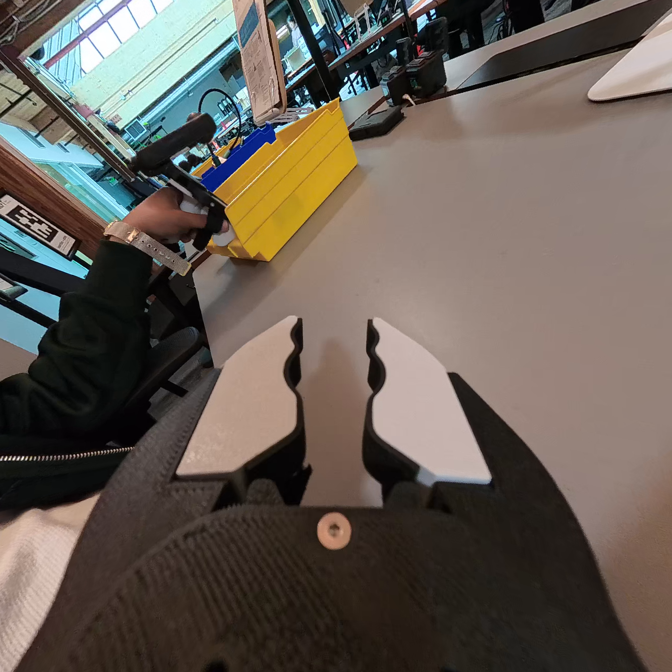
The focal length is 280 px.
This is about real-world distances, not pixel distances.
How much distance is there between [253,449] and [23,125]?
25.554 feet

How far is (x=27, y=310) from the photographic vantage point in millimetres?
656

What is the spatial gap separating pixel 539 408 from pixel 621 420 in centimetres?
3.1

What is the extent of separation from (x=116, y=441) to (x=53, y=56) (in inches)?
279.82

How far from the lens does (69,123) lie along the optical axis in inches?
167.65

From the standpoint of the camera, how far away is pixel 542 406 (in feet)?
0.493

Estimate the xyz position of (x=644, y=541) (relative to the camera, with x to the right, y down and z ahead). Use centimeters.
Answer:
(11.7, 7.8, 10.7)

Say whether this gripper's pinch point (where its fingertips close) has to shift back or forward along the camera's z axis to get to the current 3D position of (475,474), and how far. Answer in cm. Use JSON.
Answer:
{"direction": "back", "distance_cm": 8.1}

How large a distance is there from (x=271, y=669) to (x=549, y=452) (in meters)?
0.152

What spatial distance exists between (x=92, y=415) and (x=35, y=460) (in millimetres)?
95

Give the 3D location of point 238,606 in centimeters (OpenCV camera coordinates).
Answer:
(-1.4, 4.0, 4.2)

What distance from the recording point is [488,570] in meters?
0.046

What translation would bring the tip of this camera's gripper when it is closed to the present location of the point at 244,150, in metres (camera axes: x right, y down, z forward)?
(-0.244, -0.489, 0.608)

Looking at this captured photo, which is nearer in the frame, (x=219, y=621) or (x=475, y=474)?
(x=219, y=621)

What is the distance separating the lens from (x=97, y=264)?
0.358 m

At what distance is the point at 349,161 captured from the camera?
512 millimetres

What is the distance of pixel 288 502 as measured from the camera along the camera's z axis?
0.193m

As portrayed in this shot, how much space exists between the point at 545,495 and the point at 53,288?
1.204 meters

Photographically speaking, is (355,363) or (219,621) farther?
(355,363)

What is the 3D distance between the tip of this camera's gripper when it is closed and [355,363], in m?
0.099

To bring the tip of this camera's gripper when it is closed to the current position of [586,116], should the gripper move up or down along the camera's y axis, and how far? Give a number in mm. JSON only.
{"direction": "up", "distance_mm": 206}

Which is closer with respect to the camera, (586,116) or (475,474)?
(475,474)

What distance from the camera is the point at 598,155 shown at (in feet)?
0.775

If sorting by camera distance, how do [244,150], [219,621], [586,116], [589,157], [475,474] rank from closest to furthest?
1. [219,621]
2. [475,474]
3. [589,157]
4. [586,116]
5. [244,150]

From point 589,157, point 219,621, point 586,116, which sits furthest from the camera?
point 586,116

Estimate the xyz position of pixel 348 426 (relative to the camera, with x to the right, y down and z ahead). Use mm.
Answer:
(9, 65, 204)

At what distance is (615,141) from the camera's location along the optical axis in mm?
235
